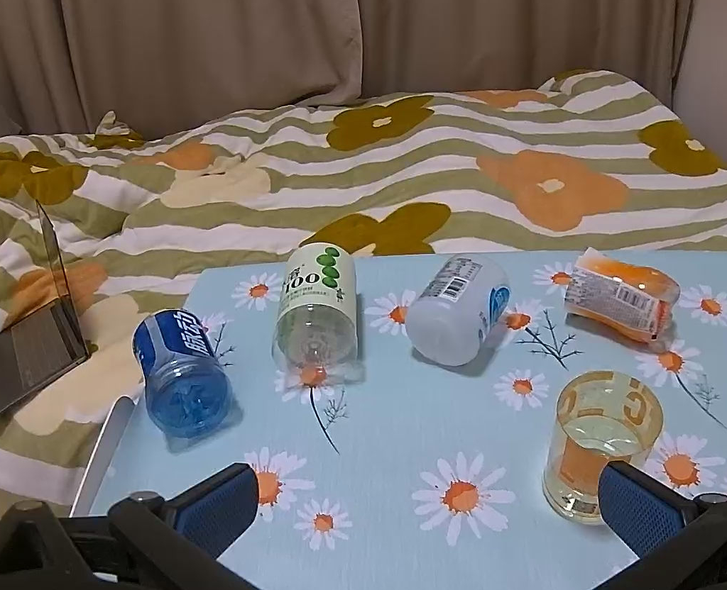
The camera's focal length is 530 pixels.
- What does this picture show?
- Several bottles, a clear cup and an orange packet sit on a light blue surface in front of a bed, with dark gripper jaws at the bottom edge.
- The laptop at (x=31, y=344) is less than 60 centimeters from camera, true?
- Nope.
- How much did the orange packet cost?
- The photo can't tell.
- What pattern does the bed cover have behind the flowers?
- It has wavy green and white stripes.
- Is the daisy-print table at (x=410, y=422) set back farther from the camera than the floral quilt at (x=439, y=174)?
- Nope.
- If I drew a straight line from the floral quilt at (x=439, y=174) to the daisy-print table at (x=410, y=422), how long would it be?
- Approx. 65.2 centimeters.
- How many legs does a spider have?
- A spider has eight legs.
